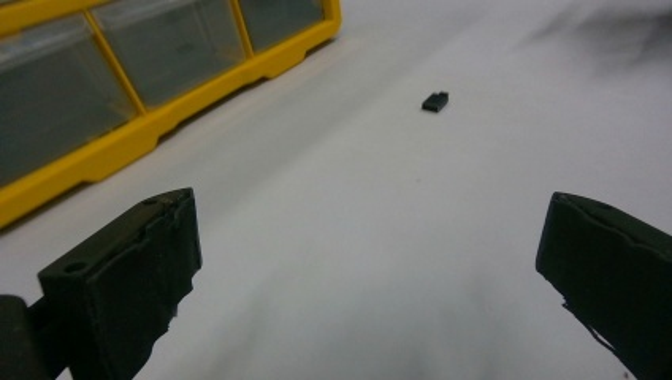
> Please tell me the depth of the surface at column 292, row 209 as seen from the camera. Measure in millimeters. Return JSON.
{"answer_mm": 217}
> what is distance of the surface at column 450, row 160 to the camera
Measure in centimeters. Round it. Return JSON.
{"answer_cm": 23}
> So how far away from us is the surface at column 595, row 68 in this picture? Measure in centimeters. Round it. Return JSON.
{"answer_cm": 29}
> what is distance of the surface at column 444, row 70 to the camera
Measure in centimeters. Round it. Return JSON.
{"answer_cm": 33}
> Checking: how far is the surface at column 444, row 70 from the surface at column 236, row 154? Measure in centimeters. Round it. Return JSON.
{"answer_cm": 21}
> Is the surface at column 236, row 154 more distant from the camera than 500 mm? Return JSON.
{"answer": false}
